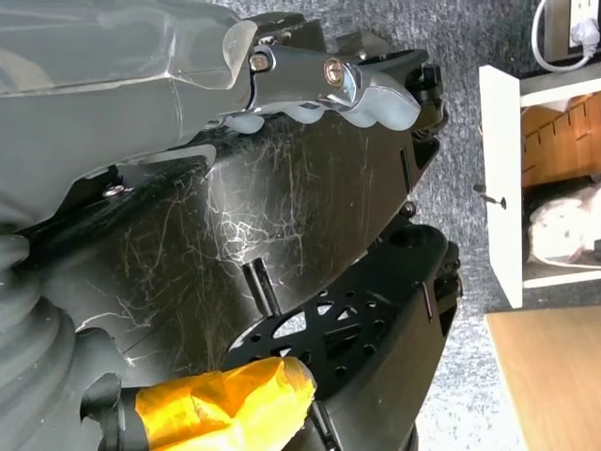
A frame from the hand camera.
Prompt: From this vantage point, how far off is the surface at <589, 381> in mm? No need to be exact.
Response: 714 mm

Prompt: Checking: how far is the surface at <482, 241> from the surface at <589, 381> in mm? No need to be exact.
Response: 312 mm

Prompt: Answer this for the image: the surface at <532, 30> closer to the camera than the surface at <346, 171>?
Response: Nope

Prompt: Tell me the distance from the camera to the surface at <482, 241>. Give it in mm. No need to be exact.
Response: 850 mm

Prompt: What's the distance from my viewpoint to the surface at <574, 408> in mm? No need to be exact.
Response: 682 mm

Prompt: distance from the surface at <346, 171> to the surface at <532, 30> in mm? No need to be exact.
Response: 594 mm

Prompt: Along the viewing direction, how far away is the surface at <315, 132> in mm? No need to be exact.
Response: 202 mm

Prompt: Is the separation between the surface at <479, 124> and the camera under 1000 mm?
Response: Yep

